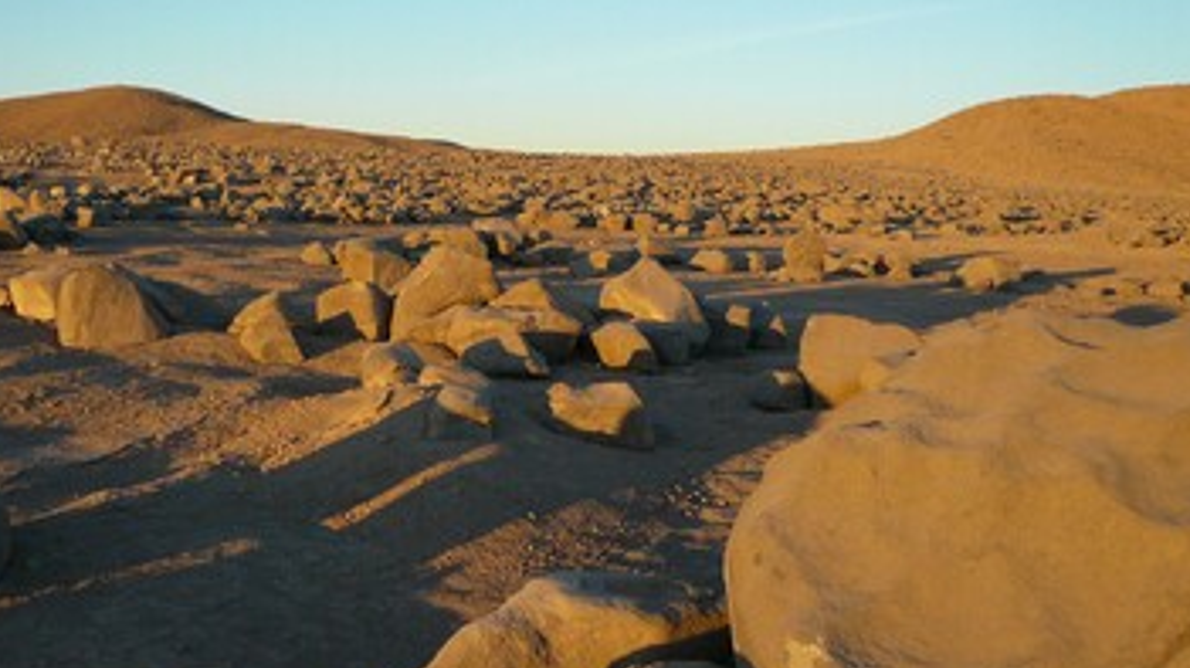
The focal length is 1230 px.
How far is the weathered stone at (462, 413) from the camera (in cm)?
556.6
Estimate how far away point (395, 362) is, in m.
6.695
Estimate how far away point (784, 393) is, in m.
6.801
